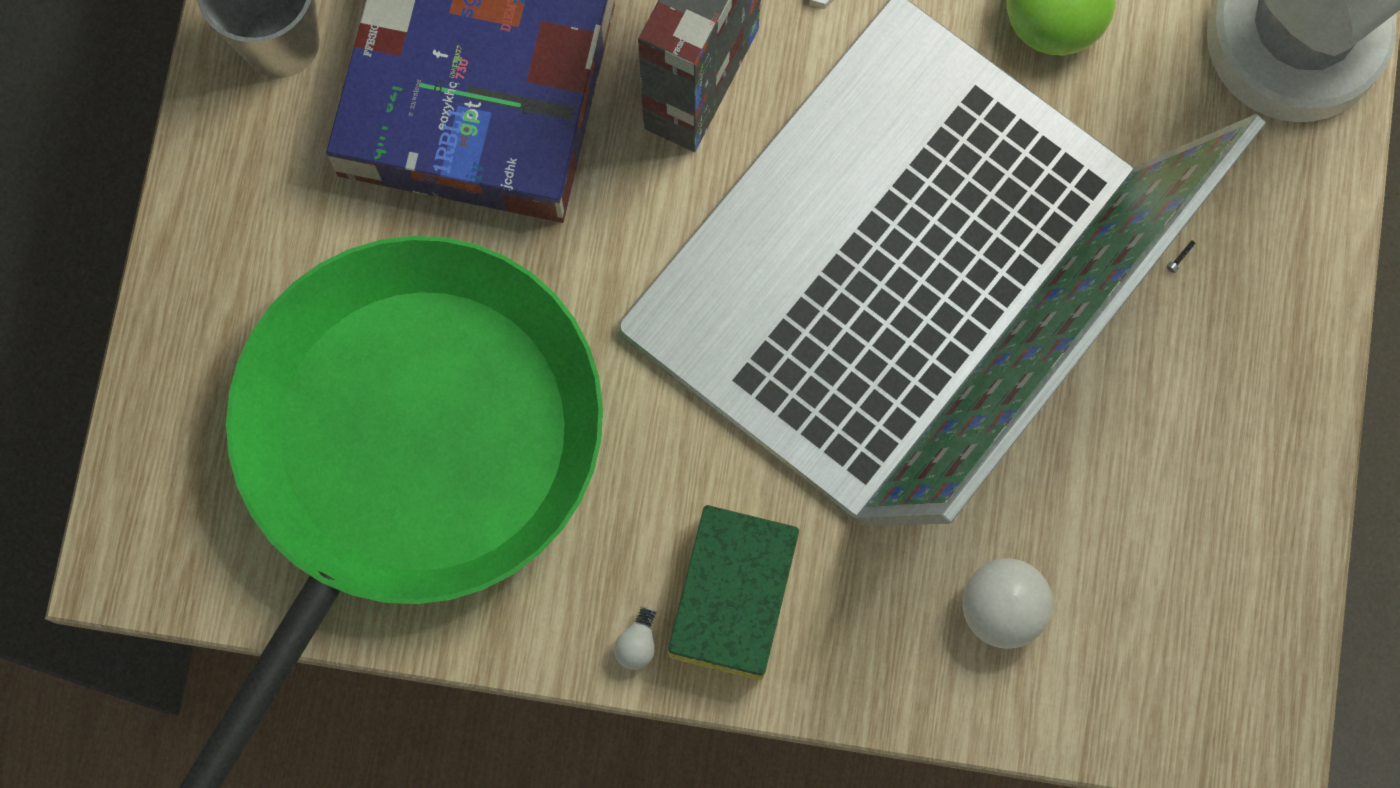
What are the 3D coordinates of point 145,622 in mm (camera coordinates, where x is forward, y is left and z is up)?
(1422, 357, -147)

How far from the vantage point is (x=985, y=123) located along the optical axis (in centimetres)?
148.6

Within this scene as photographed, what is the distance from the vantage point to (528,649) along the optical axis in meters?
1.419

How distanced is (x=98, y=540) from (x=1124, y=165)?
2.363 ft

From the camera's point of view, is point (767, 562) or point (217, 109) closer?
point (767, 562)

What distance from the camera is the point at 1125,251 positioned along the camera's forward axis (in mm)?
1324

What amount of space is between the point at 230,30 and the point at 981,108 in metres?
0.505

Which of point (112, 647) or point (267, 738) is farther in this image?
point (267, 738)

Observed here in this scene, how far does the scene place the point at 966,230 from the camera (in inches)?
57.80

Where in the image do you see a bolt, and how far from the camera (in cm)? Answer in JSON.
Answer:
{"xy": [1181, 256], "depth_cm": 147.3}

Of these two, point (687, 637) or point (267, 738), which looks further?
point (267, 738)

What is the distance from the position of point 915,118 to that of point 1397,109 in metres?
0.488

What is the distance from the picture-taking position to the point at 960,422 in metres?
1.365

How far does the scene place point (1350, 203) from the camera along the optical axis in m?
1.487

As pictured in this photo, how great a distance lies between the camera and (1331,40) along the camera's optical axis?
4.458ft

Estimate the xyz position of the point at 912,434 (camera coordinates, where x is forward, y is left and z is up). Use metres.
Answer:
(1.439, -0.138, -0.026)

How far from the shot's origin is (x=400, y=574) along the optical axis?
1.418m

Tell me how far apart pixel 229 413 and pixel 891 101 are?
19.06 inches

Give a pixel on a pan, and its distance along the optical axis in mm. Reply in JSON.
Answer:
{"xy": [403, 438], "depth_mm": 1445}
